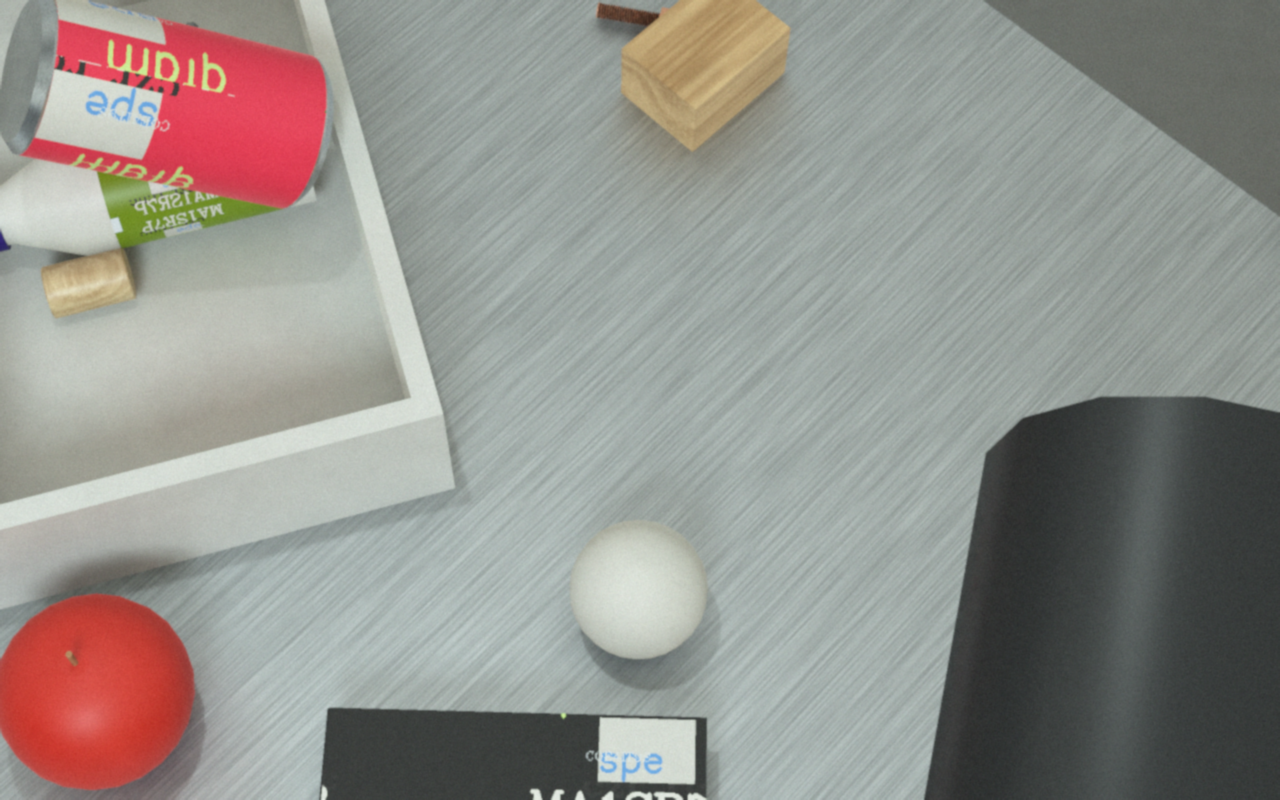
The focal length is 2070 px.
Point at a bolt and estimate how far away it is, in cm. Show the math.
Location: (627, 14)
Edges: (596, 11), (658, 16)
Apparent size = sqrt((658 - 596)^2 + (16 - 11)^2) = 62 px
True size ≈ 3.0 cm
Distance = focal length * true size / apparent size = 2070 * 3.0 / 62 = 100.2 cm
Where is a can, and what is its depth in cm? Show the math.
Location: (164, 102)
Edges: (151, 181), (182, 24)
Apparent size = sqrt((182 - 151)^2 + (181 - 24)^2) = 160 px
True size ≈ 6.4 cm
Distance = focal length * true size / apparent size = 2070 * 6.4 / 160 = 82.8 cm
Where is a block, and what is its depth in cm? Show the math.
Location: (703, 64)
Edges: (665, 13), (745, 105)
Apparent size = sqrt((745 - 665)^2 + (105 - 13)^2) = 122 px
True size ≈ 5.7 cm
Distance = focal length * true size / apparent size = 2070 * 5.7 / 122 = 96.7 cm
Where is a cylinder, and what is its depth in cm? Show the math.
Location: (88, 283)
Edges: (45, 293), (131, 272)
Apparent size = sqrt((131 - 45)^2 + (293 - 272)^2) = 89 px
True size ≈ 3.8 cm
Distance = focal length * true size / apparent size = 2070 * 3.8 / 89 = 88.4 cm
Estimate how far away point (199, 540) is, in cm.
86.6
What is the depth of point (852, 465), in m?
0.904
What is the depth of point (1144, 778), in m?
0.355
